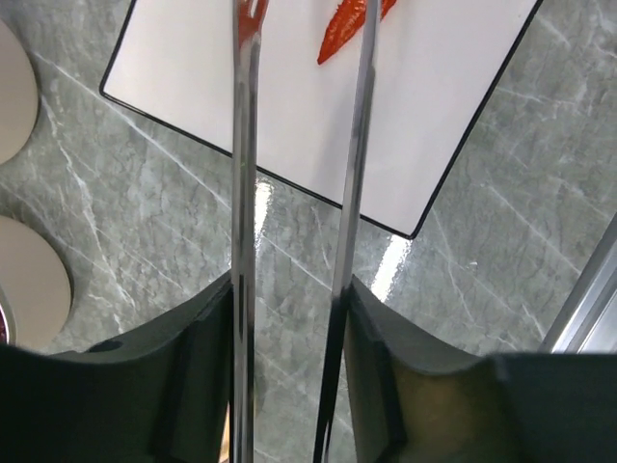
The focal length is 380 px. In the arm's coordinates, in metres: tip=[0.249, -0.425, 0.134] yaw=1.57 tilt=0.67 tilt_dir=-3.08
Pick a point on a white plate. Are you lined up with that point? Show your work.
White plate: pixel (444, 48)
Going straight down, the gripper lands at: (308, 223)
Offset right in the image ~ 0.080 m
Offset up in the image ~ 0.109 m
Image right, in the arm's axes = (cos(yaw), sin(yaw)) = (cos(1.57), sin(1.57)) = (0.001, 1.000)
Image up, in the arm's axes = (-sin(yaw), cos(yaw)) = (-1.000, 0.001)
Move = offset right * image right + offset up * image up = 0.080 * (0.001, 1.000) + 0.109 * (-1.000, 0.001) = (-0.109, 0.080) m
Target = tip + move = (0.249, -0.425) + (-0.109, 0.080) = (0.140, -0.345) m
Length of the move = sqrt((-0.109)**2 + 0.080**2) = 0.135 m
Lined up (within 0.02 m)? 0.135 >= 0.02, so no
